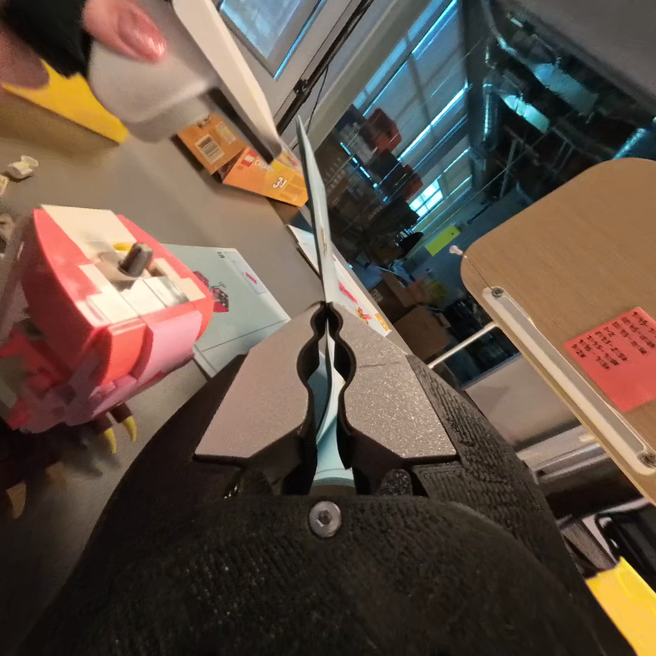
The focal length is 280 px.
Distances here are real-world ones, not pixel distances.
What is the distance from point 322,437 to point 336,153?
3933 millimetres

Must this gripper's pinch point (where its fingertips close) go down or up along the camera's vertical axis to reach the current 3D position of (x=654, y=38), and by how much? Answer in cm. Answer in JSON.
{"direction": "up", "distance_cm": 187.0}

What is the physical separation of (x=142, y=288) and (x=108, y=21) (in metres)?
0.111

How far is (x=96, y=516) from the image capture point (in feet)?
0.336

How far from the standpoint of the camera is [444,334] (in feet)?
8.935

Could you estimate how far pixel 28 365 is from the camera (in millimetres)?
75

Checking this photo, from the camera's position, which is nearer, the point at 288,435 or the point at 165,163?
the point at 288,435

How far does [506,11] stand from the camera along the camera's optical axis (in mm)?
2645

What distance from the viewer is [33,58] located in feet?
0.377

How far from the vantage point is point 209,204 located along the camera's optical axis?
1.015 feet

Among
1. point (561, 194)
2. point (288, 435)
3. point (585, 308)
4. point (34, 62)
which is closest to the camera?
point (288, 435)

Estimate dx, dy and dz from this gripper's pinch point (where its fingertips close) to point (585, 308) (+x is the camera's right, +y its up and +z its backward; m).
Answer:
(0.275, 0.008, -0.141)

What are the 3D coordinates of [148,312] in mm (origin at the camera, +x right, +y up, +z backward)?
(-44, 4, -67)

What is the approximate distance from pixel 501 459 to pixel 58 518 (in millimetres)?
142

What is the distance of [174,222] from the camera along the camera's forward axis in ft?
0.797

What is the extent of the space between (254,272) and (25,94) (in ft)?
0.664

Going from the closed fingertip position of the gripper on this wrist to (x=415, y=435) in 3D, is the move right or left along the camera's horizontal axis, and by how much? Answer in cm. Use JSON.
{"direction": "right", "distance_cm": 2.2}

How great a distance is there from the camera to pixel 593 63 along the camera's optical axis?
6.524 ft

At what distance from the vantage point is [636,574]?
0.749ft

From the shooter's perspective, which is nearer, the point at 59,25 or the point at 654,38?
the point at 59,25

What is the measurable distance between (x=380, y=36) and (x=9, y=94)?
3.797 m

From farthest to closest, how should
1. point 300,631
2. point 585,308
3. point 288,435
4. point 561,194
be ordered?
point 561,194
point 585,308
point 288,435
point 300,631

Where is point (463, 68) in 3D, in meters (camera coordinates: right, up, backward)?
(2.042, 3.916, -4.148)

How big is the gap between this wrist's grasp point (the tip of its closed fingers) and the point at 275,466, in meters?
0.098

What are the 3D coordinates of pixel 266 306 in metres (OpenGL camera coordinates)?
(-0.059, 0.020, -0.265)

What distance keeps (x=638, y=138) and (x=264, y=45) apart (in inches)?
144.24

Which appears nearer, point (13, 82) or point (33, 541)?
point (33, 541)
